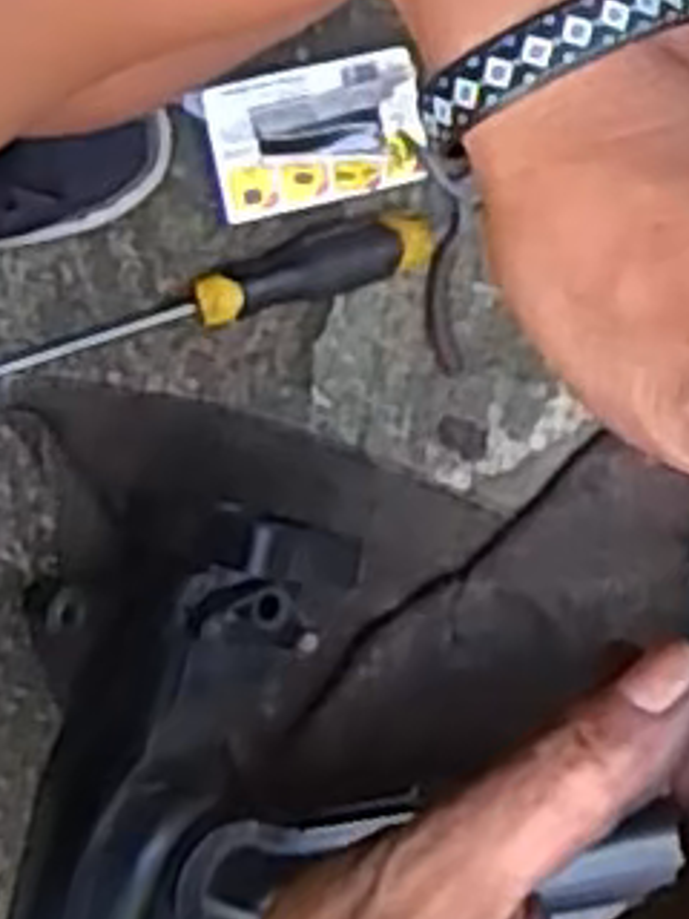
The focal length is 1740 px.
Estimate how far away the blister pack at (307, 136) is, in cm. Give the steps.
Endpoints: (210, 161), (420, 115)
True size ≈ 10.0 cm
Apparent size = √((420 − 210)² + (161 − 115)²) = 215 px
Distance = focal length × true size ÷ apparent size = 1740 × 10.0 ÷ 215 = 80.9 cm
